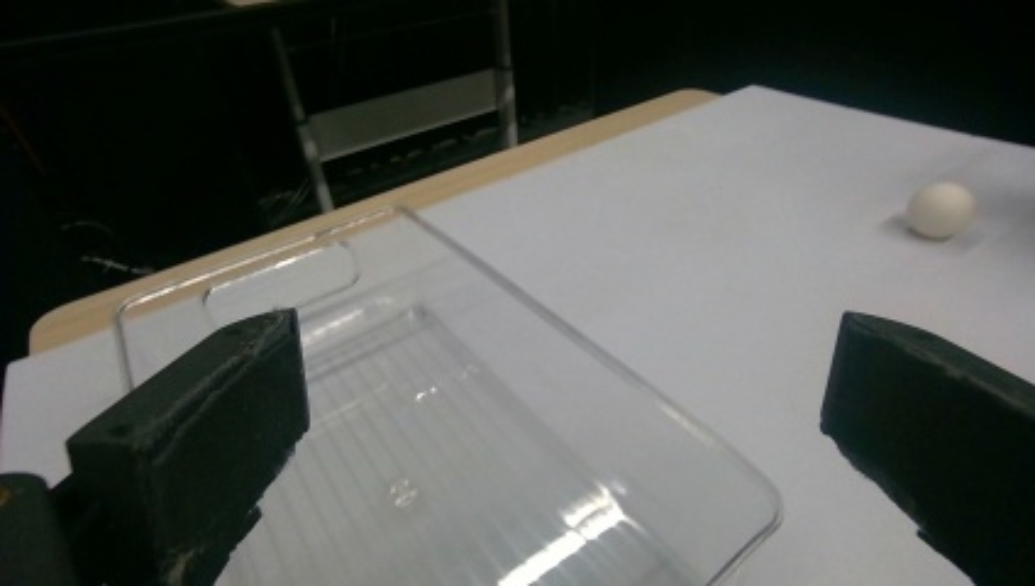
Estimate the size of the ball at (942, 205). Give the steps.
Physical size ≈ 3.9 cm
Edge pixels: (942, 184), (942, 238)
Size in pixels = 238 - 184 = 54 px
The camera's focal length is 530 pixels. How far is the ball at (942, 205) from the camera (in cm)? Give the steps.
Depth = focal length × physical size / size in pixels = 530 × 3.9 / 54 = 38.3 cm
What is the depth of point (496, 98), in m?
2.072
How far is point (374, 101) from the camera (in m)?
1.812
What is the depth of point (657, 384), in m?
0.302
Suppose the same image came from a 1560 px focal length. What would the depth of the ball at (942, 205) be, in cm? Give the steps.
Depth = focal length × physical size / size in pixels = 1560 × 3.9 / 54 = 112.7 cm
